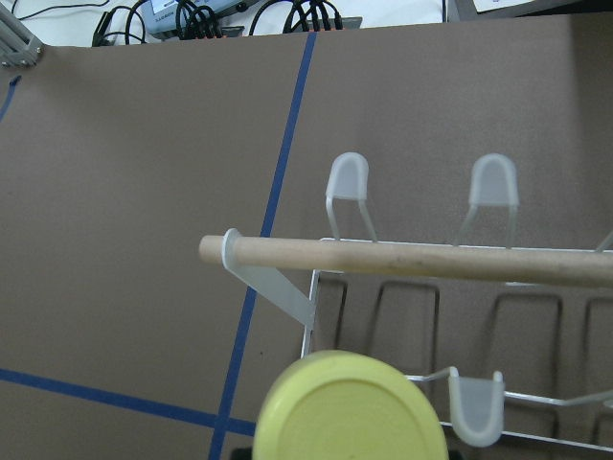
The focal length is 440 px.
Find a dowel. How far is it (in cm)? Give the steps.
Location: (586, 268)
Opposite edges: (422, 275), (424, 245)
Apparent size = √((424 - 422)² + (275 - 245)²) = 30 px
Actual size ≈ 1.2 cm
Distance from the camera = focal length · actual size / apparent size = 440 · 1.2 / 30 = 17.6 cm
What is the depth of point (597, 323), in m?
0.306
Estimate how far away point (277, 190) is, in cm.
41.7
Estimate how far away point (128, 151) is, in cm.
48.4
